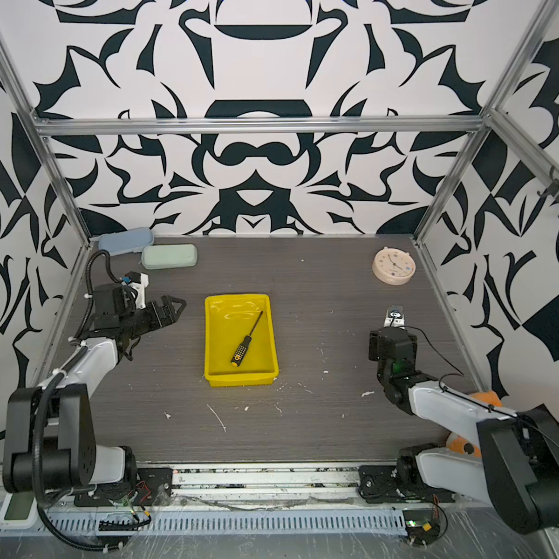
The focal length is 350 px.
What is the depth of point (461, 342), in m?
1.036
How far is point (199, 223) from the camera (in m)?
1.244
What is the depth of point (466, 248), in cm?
103.9
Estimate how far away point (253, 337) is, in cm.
98.6
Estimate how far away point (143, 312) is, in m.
0.801
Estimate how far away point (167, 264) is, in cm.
113.6
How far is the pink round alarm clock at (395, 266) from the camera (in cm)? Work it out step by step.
True span ≈ 14.0 cm
Edges: (373, 266), (417, 266)
Span in the image = 417 − 373 = 44 px
Distance = focal length × true span ÷ span in the image = 350 × 14.0 ÷ 44 = 111.4 cm
